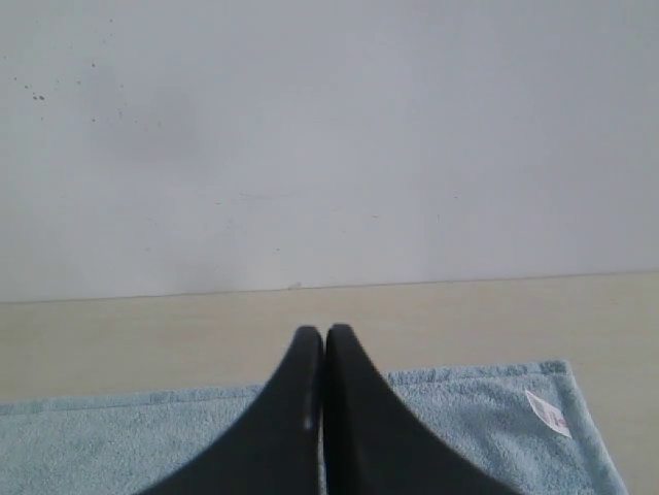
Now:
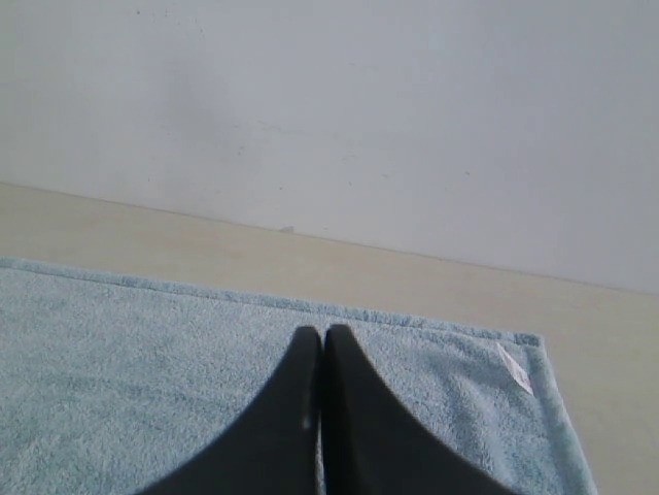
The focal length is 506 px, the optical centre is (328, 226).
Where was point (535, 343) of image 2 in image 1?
[562, 370]
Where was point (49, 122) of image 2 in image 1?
[40, 241]
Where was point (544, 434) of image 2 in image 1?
[589, 483]
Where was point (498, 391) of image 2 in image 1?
[536, 440]
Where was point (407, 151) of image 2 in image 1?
[391, 193]
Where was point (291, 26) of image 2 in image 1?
[246, 103]
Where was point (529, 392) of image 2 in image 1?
[566, 434]
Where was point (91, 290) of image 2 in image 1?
[123, 418]
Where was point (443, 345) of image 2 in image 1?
[473, 397]
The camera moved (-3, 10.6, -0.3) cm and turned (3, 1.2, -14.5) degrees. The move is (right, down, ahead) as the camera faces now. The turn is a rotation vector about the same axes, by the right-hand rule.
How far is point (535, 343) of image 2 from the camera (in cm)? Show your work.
In image 1: (562, 370)
Lens distortion: small
With the camera's turn undone = (562, 370) rotated by (-3, -1.2, 14.5) degrees = (507, 451)
Disparity in y = 451 - 343 = 108 px
Pixels from centre = 451 - 226 = 225 px
Depth = (focal length × move down - pixels from centre × move ahead) / disparity = (506 × 10.6 - 225 × (-0.3)) / 108 = (5363.6 - (-67.5)) / 108 = 5431.1 / 108 = 50.3 cm
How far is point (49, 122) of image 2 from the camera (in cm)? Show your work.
In image 1: (40, 241)
Lens distortion: small
With the camera's turn undone = (40, 241) rotated by (-3, -1.2, 14.5) degrees = (28, 193)
Disparity in y = 193 - 122 = 71 px
Pixels from centre = 193 - 226 = -33 px
Depth = (focal length × move down - pixels from centre × move ahead) / disparity = (506 × 10.6 - (-33) × (-0.3)) / 71 = (5363.6 - 9.9) / 71 = 5353.7 / 71 = 75.4 cm
